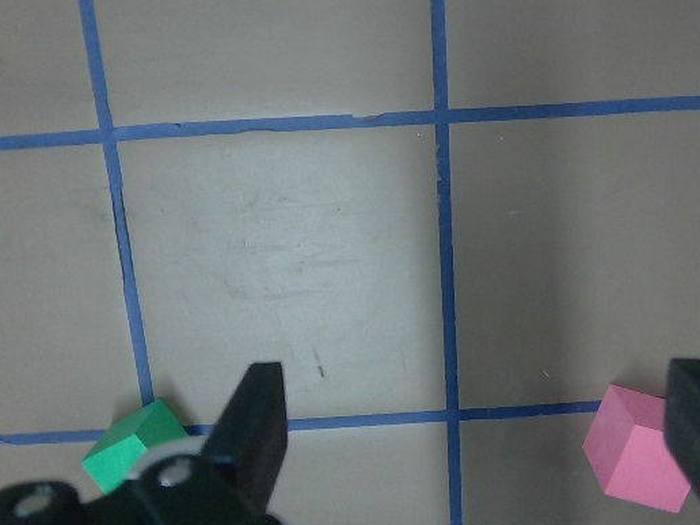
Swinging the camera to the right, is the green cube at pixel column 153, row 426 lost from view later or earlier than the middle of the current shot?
Earlier
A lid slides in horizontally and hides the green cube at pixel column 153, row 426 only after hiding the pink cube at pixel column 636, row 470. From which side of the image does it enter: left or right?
Right
